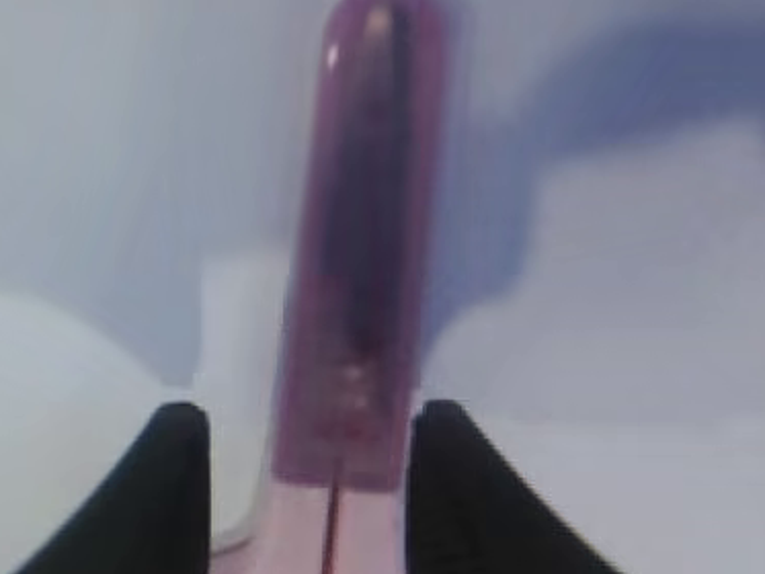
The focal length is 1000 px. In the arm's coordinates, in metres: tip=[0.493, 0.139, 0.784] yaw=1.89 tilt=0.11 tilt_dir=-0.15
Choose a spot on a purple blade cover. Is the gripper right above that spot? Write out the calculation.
Purple blade cover: pixel (361, 201)
Where the gripper would land: (314, 384)
Offset right in the image ≈ 0.006 m
Offset up in the image ≈ 0.028 m
Image right, in the arm's axes = (cos(yaw), sin(yaw)) = (cos(1.89), sin(1.89)) = (-0.314, 0.949)
Image up, in the arm's axes = (-sin(yaw), cos(yaw)) = (-0.949, -0.314)
Move = offset right × image right + offset up × image up = 0.006 × (-0.314, 0.949) + 0.028 × (-0.949, -0.314) = (-0.028, -0.003) m
New position = tip + move = (0.493, 0.139) + (-0.028, -0.003) = (0.465, 0.136) m
Distance to move = √((-0.028)² + (-0.003)²) = 0.028 m
Lined up (within 0.02 m)? 0.028 ≥ 0.02, so no
